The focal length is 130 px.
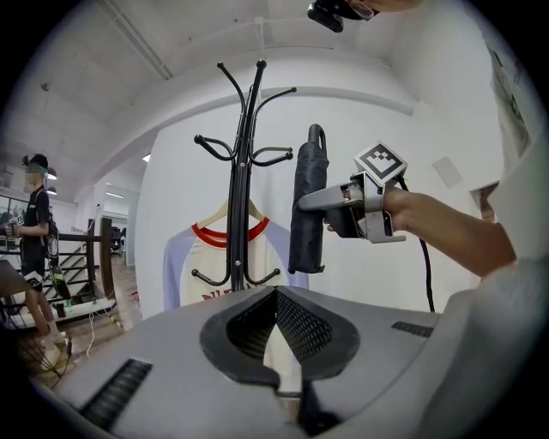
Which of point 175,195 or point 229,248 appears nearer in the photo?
point 229,248

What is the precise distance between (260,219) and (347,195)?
0.267m

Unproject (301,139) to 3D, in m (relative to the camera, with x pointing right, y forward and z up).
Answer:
(0.150, 0.667, 0.458)

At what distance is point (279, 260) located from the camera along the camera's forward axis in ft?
1.310

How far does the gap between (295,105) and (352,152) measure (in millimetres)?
511

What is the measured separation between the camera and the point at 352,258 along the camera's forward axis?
54.1 cm

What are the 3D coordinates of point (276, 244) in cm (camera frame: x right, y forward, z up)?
(0.4, 40.2, -8.2)

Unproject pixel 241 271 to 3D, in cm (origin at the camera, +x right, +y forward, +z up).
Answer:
(-8.1, 29.3, -12.6)

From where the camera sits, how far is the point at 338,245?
1.830 feet

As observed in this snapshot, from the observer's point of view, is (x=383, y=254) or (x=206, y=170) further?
(x=206, y=170)

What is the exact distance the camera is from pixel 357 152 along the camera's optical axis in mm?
620

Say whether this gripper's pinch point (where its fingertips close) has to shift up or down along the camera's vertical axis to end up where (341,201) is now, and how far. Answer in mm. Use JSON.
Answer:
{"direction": "up", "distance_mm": 82}

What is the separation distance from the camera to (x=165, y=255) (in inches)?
11.89

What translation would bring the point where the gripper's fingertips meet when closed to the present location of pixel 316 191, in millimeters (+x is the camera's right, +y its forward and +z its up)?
(68, 122, 104)

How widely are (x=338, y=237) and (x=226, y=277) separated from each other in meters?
0.495

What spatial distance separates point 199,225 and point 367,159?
427mm

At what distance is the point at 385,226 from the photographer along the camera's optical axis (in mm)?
176

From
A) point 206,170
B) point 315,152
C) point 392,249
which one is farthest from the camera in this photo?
point 206,170

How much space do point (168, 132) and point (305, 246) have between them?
1505 millimetres

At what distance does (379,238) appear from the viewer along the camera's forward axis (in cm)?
17.0

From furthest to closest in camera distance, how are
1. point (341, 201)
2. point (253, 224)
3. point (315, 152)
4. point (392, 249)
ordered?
point (392, 249)
point (253, 224)
point (315, 152)
point (341, 201)

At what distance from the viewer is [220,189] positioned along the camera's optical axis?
0.677 m

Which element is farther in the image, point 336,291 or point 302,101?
point 302,101

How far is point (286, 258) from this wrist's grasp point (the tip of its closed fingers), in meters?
0.307

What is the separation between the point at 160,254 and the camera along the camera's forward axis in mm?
676

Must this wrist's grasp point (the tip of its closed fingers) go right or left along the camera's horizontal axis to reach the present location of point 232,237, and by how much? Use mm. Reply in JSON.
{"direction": "left", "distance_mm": 111}

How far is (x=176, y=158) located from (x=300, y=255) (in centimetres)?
110.0
